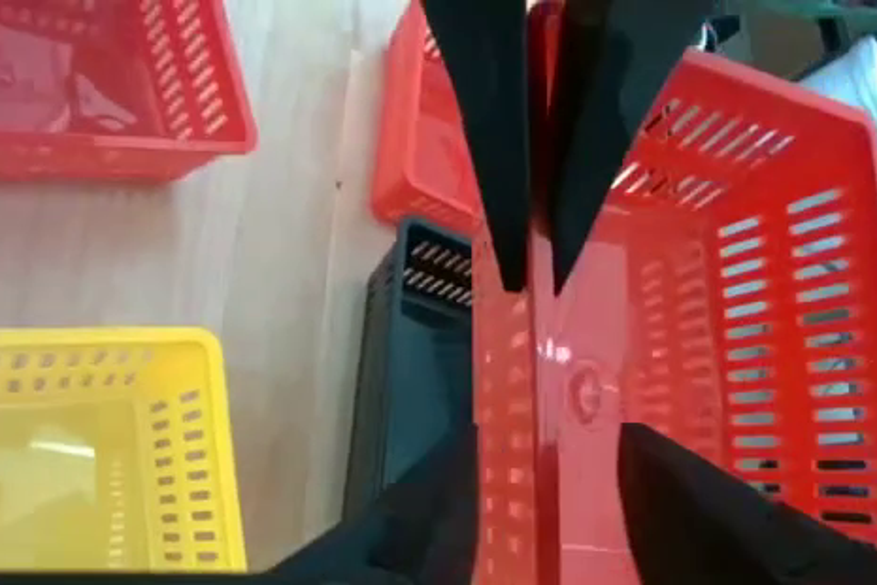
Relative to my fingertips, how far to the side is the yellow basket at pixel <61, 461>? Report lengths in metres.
Left by 0.161 metres
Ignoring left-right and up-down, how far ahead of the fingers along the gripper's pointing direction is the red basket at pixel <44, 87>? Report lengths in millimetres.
163 millimetres
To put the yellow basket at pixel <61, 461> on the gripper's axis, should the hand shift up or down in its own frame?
Down
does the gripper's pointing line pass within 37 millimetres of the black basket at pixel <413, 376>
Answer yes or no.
No
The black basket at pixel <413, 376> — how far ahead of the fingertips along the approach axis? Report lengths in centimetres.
20.1 centimetres
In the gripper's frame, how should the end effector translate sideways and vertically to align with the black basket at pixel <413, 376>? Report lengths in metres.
Left by 0.049 metres, then down by 0.074 metres
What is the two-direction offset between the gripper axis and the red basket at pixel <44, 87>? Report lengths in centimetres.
Left by 18.5 centimetres, then up by 6.7 centimetres
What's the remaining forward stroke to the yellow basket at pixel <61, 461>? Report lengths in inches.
3.6 inches
